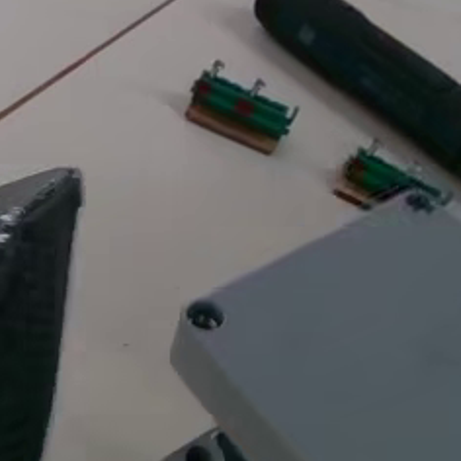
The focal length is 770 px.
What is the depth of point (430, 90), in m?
0.38
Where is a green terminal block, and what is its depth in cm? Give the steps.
Position in the image: (235, 112)
Edge pixels: (194, 85), (287, 130)
Size in pixels = √((287 - 194)² + (130 - 85)²) = 103 px
Actual size ≈ 4.6 cm
Depth = focal length · actual size / size in pixels = 770 · 4.6 / 103 = 34.4 cm
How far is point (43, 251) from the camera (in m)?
0.08
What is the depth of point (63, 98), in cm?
32.3
